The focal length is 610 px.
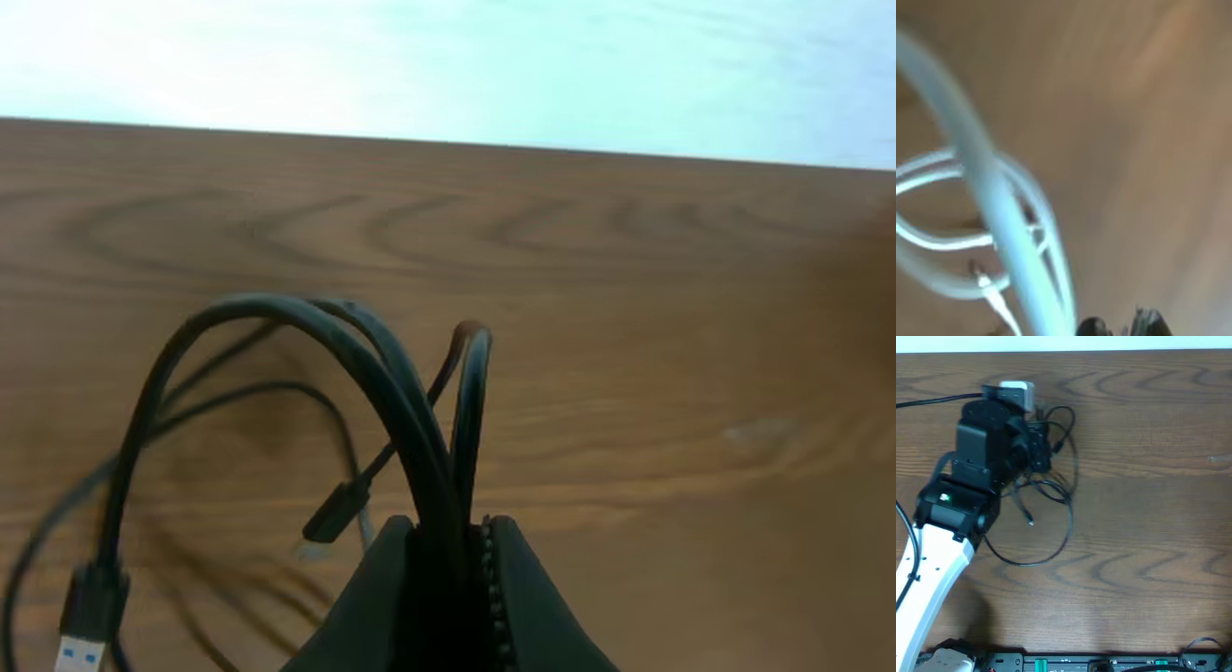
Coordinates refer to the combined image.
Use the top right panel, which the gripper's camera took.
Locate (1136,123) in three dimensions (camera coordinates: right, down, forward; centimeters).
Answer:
(4.2, -2.6, 35.3)

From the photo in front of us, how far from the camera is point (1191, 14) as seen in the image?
0.363m

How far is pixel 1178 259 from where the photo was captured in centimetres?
34.0

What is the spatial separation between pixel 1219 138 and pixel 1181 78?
4.2 cm

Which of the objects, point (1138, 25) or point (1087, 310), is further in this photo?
point (1138, 25)

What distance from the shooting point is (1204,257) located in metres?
0.340

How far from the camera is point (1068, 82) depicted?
357 mm

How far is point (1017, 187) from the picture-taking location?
0.347 meters

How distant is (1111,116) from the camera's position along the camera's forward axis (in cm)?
35.4

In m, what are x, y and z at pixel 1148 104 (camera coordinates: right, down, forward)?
(0.049, -0.037, 0.354)

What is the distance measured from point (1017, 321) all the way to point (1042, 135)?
10.4 centimetres

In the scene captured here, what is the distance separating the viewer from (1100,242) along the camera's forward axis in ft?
1.122

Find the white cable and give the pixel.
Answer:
(917, 74)

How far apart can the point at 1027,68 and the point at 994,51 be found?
0.021 m

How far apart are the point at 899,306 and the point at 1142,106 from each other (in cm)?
17.4

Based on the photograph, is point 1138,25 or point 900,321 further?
point 1138,25

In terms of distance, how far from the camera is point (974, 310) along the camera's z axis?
337 mm
